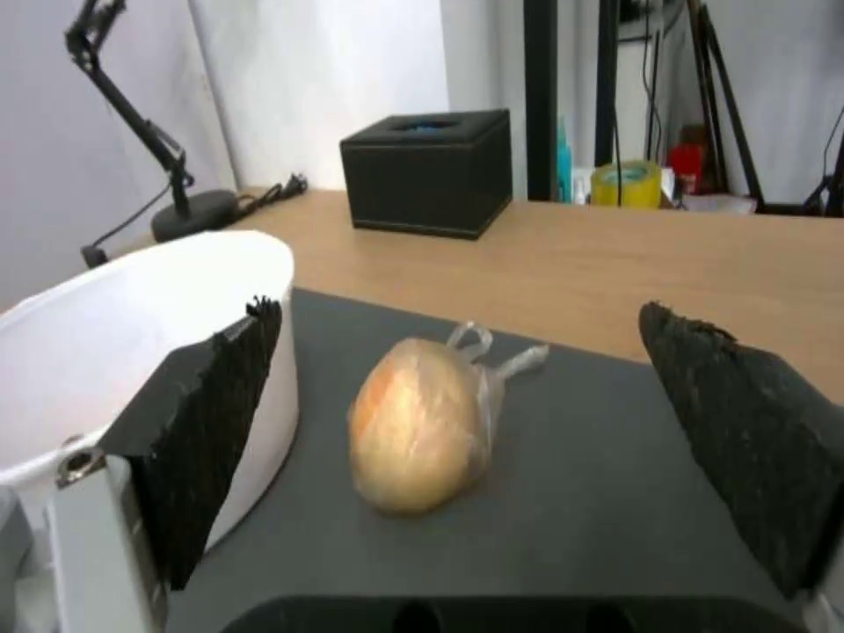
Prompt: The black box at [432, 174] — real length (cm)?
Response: Approximately 22.6 cm.

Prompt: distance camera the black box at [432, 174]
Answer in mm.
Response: The black box at [432, 174] sits about 529 mm away.

